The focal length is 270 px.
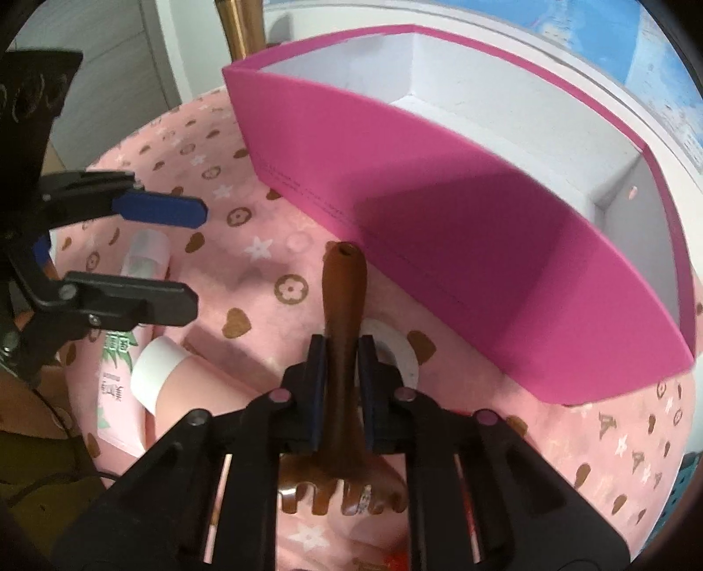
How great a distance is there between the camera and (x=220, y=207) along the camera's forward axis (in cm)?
20.1

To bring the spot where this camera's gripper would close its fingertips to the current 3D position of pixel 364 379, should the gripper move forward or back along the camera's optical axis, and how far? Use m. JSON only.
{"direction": "back", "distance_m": 0.037}

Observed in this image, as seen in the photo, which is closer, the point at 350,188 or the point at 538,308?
the point at 538,308

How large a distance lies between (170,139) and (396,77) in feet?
0.980

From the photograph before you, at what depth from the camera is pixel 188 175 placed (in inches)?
8.98

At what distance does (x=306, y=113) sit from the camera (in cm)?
10.7

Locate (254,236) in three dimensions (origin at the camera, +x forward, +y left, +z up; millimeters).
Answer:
(184, 62, 29)

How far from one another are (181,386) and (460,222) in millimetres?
137

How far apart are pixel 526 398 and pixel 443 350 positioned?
0.063 meters

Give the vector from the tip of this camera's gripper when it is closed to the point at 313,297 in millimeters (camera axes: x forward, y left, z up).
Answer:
(30, 18, 25)

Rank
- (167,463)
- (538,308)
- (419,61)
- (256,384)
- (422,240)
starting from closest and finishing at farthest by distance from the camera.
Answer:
(167,463) → (538,308) → (422,240) → (256,384) → (419,61)

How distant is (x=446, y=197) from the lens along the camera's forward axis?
87mm

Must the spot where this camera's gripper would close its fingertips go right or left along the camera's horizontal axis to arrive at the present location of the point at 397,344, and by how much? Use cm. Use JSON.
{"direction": "right", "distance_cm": 2.7}

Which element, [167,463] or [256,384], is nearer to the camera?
[167,463]

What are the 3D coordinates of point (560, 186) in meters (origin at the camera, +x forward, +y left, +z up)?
(0.200, -0.225, 0.094)

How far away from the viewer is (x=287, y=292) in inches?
6.35

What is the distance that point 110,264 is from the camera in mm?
166

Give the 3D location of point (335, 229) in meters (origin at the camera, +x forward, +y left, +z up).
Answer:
(0.170, 0.004, 0.031)

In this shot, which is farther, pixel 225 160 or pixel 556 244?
pixel 225 160

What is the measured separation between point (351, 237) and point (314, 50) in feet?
0.540

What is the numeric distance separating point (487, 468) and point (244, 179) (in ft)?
0.817

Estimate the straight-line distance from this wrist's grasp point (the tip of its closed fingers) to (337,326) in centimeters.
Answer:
1.5

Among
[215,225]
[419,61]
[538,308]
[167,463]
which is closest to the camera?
[167,463]

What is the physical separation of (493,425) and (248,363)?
0.124 meters

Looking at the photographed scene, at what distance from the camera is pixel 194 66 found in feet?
2.450

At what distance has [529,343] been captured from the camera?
0.321 feet

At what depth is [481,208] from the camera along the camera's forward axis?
0.078 metres
